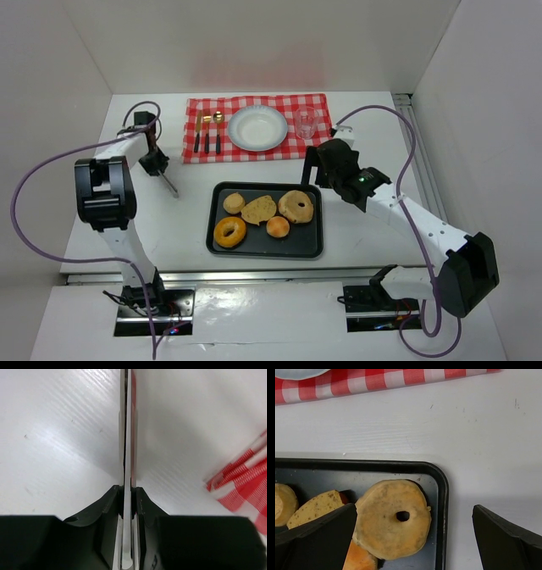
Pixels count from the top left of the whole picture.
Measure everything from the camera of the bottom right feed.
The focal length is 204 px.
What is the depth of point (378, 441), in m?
0.309
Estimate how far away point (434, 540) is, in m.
0.299
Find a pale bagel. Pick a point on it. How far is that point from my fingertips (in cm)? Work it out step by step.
Where the fingertips would meet: pixel (413, 509), depth: about 14.9 cm
Pale bagel: pixel (388, 520), depth: about 26.9 cm
Ahead = object depth - fingertip depth = 26.9 - 14.9 = 12.0 cm
Right of the fingertips: about -3.8 cm
Down from the fingertips: about 3.1 cm
Total distance = sqrt(ahead^2 + right^2 + down^2) = sqrt(12.0^2 + (-3.8)^2 + 3.1^2) = 13.0 cm
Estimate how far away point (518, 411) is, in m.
0.275
